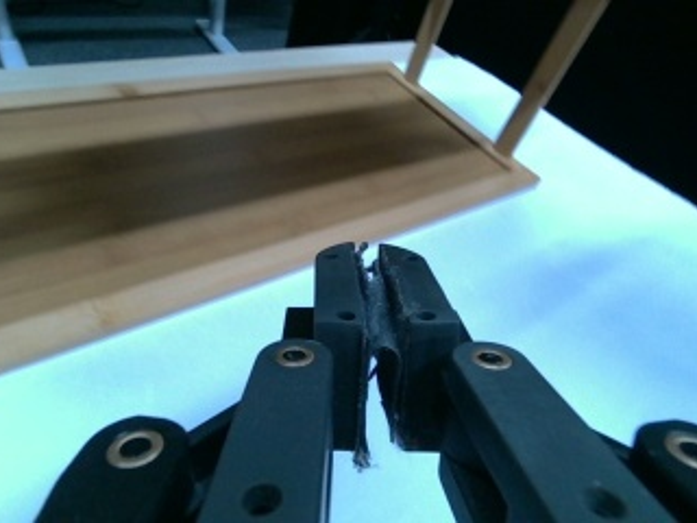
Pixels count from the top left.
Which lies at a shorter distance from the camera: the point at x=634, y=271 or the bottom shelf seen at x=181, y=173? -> The bottom shelf seen at x=181, y=173.
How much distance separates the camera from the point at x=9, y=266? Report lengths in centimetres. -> About 24.0cm.
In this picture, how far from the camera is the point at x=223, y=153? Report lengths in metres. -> About 0.355m.
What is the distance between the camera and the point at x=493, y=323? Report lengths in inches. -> About 12.4in.
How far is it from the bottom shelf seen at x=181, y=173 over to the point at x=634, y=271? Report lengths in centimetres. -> About 36.7cm.
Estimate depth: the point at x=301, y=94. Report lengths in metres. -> About 0.446m.
